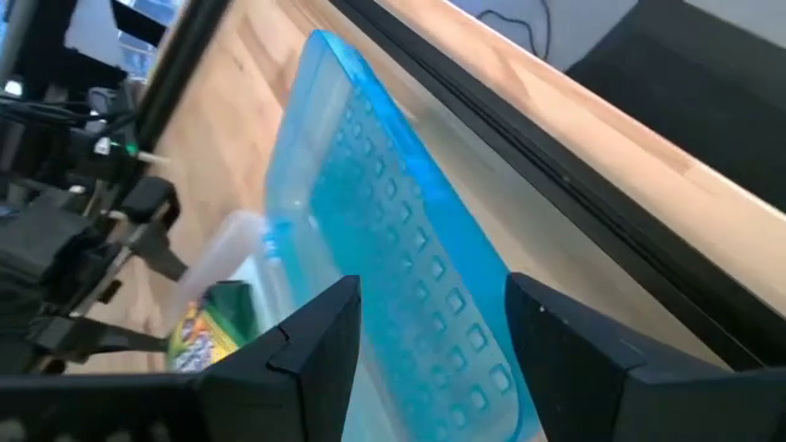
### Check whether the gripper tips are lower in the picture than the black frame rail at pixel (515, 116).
Yes

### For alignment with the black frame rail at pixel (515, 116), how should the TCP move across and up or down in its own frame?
4.5 cm to the right, 3.6 cm up

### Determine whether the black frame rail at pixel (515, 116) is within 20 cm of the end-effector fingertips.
Yes

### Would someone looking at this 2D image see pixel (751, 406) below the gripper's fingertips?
Yes

